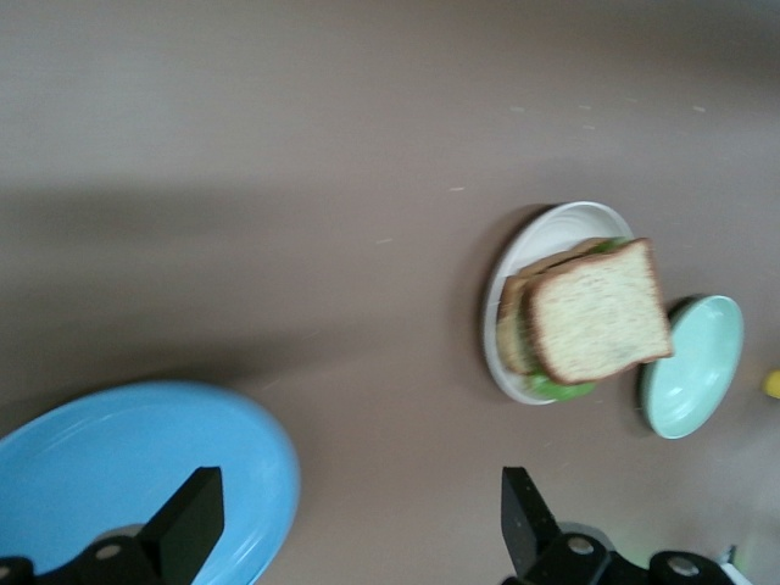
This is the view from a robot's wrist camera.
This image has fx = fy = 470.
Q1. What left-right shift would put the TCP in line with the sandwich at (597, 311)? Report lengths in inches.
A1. 7.5 right

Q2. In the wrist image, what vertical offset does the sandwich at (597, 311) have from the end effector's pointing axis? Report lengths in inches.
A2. 1.1 up

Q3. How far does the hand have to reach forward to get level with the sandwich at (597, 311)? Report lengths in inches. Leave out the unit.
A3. 10.1

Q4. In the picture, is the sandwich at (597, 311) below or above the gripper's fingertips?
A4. above

